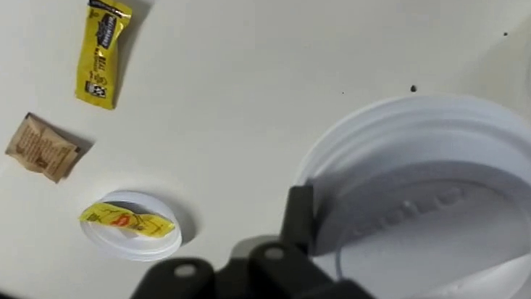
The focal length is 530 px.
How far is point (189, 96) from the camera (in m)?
0.412
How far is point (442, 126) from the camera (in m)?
0.151
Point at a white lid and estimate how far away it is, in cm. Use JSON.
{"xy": [431, 173], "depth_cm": 14.6}
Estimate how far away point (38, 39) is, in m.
0.375
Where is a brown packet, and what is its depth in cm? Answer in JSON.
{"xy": [41, 149], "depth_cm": 44.2}
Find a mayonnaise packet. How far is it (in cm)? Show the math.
Pixel: (109, 14)
Endpoints: (82, 47), (117, 52)
Size in pixels = sqrt((117 - 82)**2 + (52 - 47)**2) = 35 px
True size ~ 2.4 cm
Depth = focal length * true size / size in pixels = 530 * 2.4 / 35 = 36.3 cm
